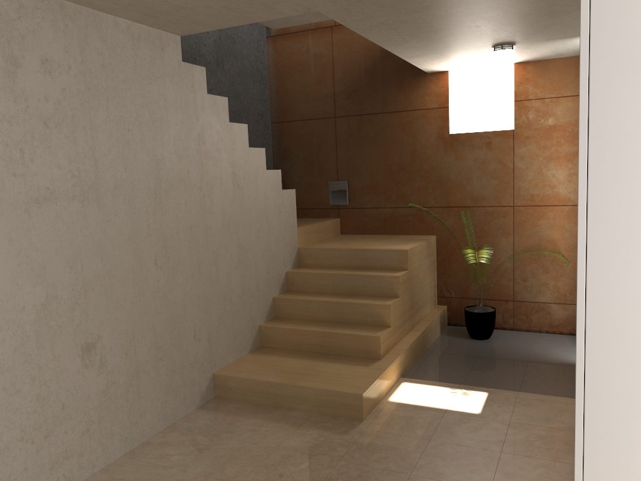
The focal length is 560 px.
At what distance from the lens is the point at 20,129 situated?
261cm

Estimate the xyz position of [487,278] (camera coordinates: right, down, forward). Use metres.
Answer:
(1.64, 0.37, 5.45)

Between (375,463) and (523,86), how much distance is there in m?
3.69

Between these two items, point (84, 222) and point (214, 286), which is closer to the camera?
point (84, 222)

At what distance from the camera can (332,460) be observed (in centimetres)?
306

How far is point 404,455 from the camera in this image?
3085mm

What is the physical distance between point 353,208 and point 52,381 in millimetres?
3748

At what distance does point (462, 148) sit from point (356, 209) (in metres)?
1.26

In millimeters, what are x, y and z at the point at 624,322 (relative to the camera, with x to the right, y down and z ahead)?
(753, 202, 1375)

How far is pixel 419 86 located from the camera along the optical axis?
18.0ft

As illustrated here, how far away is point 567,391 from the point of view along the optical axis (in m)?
3.91

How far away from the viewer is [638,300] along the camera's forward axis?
1.36 m

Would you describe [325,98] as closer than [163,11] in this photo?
No

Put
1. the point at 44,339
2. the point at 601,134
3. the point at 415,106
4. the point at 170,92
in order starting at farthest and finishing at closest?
1. the point at 415,106
2. the point at 170,92
3. the point at 44,339
4. the point at 601,134

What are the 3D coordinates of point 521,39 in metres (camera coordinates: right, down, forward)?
(1.49, -1.50, 4.13)

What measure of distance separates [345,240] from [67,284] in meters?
3.07

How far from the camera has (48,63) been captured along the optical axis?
274cm

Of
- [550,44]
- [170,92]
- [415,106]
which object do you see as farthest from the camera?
[415,106]

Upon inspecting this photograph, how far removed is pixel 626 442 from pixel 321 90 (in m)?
5.06

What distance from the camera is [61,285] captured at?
9.26ft

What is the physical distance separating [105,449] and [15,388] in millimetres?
720

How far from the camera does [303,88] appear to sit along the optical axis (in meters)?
6.03

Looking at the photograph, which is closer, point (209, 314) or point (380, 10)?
point (380, 10)
